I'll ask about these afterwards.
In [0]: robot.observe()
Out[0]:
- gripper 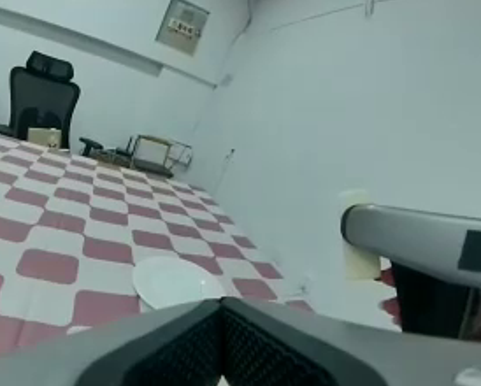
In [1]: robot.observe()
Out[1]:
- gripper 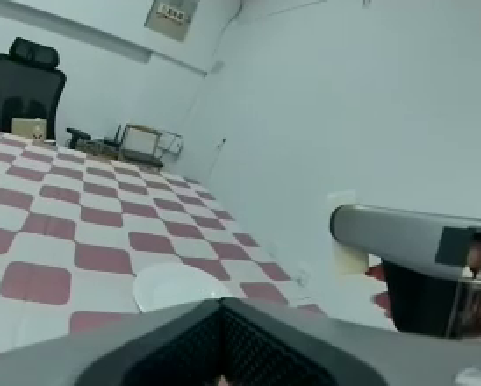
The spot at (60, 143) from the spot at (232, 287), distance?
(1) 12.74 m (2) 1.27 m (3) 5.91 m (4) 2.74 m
(4)
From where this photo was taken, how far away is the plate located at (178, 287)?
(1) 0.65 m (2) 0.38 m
(2)
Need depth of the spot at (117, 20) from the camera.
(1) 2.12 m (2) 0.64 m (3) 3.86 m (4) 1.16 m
(1)
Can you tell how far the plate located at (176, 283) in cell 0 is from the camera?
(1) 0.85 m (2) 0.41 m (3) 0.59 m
(2)
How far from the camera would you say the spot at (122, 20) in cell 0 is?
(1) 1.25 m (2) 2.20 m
(2)
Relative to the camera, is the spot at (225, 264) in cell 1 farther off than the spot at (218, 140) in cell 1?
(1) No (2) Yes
(1)
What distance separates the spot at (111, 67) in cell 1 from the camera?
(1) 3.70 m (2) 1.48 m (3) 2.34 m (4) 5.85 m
(3)
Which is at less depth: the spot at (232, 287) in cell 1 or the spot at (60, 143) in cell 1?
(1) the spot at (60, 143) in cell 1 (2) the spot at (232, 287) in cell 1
(2)
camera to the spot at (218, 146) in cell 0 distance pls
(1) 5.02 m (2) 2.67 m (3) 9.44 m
(2)
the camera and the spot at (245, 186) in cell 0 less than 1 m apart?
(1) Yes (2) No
(2)
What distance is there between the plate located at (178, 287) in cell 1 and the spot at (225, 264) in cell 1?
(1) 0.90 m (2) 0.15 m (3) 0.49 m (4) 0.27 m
(2)
